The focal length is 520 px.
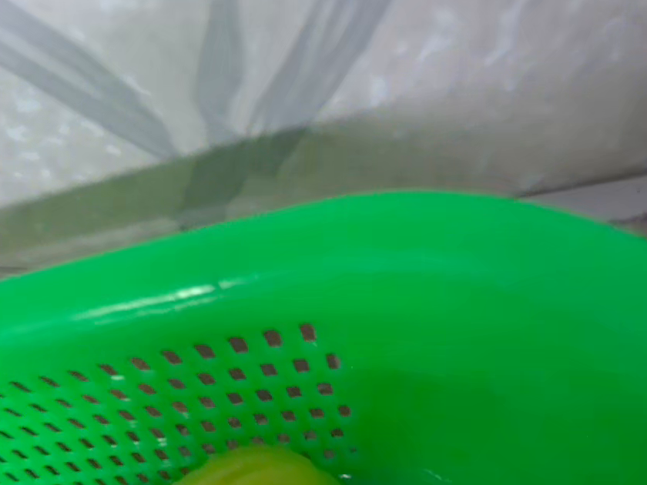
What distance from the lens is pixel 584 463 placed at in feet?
0.341

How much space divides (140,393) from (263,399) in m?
0.030

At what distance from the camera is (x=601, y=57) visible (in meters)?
0.184

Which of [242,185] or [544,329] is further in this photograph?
[242,185]

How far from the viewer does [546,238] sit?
0.093m

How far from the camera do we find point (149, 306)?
0.315 feet

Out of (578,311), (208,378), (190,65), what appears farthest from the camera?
(190,65)

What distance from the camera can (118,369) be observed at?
10.7 cm

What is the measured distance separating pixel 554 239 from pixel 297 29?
9.6cm

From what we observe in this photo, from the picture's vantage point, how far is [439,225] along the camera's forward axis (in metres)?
0.095

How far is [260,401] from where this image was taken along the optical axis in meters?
0.126

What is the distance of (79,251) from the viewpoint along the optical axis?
22.0 centimetres

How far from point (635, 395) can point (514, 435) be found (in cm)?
3.2

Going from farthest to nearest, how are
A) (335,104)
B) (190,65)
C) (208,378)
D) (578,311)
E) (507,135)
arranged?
(507,135)
(335,104)
(190,65)
(208,378)
(578,311)

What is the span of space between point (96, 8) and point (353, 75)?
7.9 cm

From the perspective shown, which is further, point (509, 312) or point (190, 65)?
point (190, 65)

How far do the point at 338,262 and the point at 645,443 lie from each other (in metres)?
0.053

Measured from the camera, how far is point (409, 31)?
0.540 ft

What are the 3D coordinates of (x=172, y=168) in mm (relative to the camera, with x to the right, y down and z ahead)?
(-58, -26, 190)

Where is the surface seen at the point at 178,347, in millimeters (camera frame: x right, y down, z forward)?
(-31, 21, 104)

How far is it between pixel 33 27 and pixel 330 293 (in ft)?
0.375

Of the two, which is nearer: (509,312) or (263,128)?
(509,312)

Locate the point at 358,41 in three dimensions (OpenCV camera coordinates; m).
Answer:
(0.008, -0.054, 0.164)
